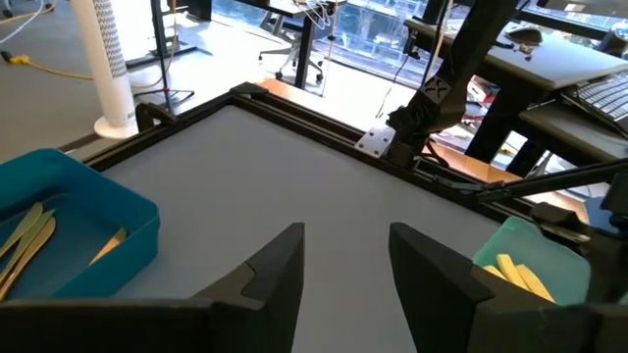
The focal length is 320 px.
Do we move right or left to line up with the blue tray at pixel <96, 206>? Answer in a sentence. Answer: Measured against the claw, the blue tray at pixel <96, 206> lies left.
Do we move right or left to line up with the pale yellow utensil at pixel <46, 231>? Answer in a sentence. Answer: Measured against the claw, the pale yellow utensil at pixel <46, 231> lies left.
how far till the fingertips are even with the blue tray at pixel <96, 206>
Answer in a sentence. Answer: For the fingertips to be even with the blue tray at pixel <96, 206>, the arm must advance 26.7 cm.
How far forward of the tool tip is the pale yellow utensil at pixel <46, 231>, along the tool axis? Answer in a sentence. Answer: Ignoring sideways offset, the pale yellow utensil at pixel <46, 231> is ahead of the fingertips along the tool axis by 22.6 cm.
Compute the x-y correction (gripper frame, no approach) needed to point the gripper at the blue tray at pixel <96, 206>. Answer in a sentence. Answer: The in-plane displacement from the gripper axis to the blue tray at pixel <96, 206> amounts to 29.2 cm left and 11.3 cm down.
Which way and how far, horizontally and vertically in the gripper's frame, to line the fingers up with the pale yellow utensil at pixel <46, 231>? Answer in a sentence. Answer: To line the gripper up with the pale yellow utensil at pixel <46, 231> in its own frame, it should move 32.7 cm left and 12.7 cm down.
